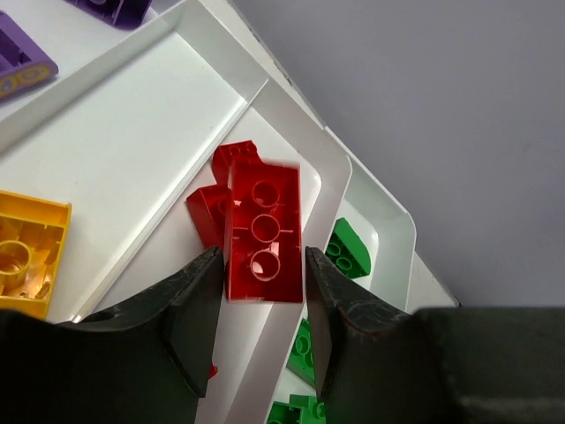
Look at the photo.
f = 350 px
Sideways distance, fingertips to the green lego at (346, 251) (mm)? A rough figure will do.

right: 62

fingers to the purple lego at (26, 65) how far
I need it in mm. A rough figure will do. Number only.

152

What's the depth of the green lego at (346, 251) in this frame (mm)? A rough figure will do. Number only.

283

